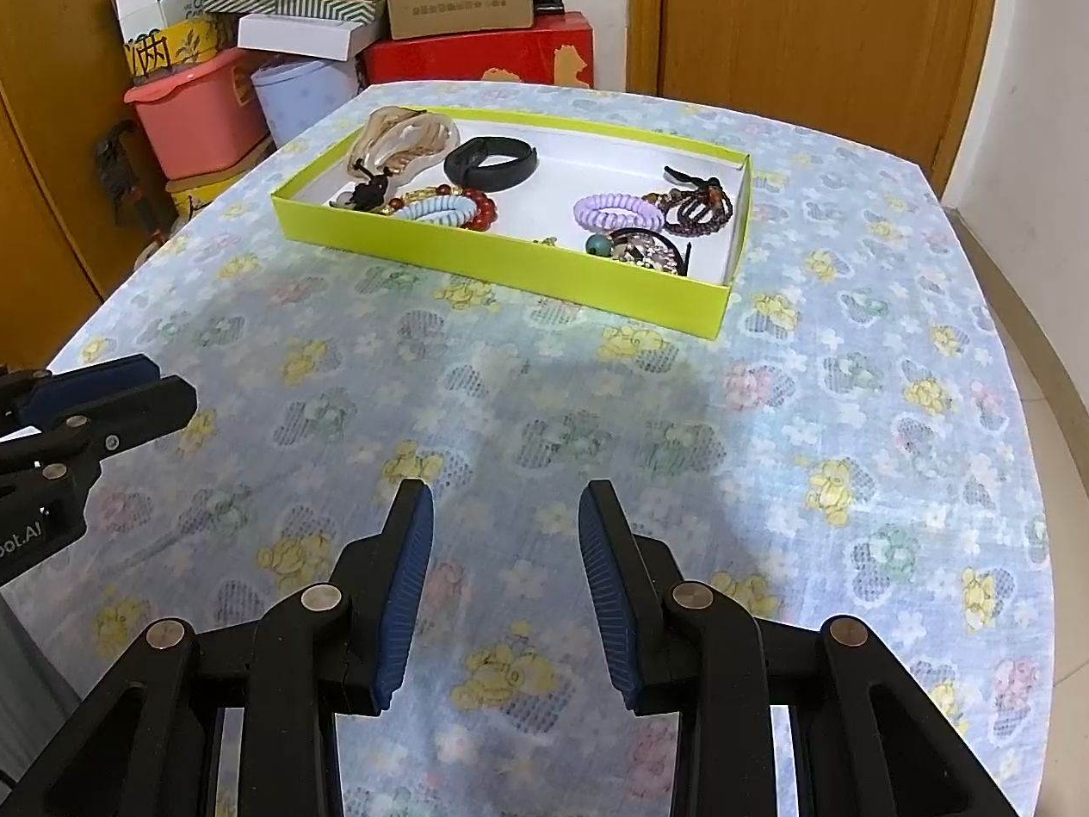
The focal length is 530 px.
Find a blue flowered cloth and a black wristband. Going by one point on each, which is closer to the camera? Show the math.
Blue flowered cloth: pixel (838, 455), depth ≈ 19.0 cm
Black wristband: pixel (464, 168), depth ≈ 32.8 cm
Depths: 19.0 < 32.8
Answer: blue flowered cloth
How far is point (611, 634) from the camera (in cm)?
8.1
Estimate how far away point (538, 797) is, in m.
0.12
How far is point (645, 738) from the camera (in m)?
0.13
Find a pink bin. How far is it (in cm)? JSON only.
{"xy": [201, 117], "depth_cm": 74.3}
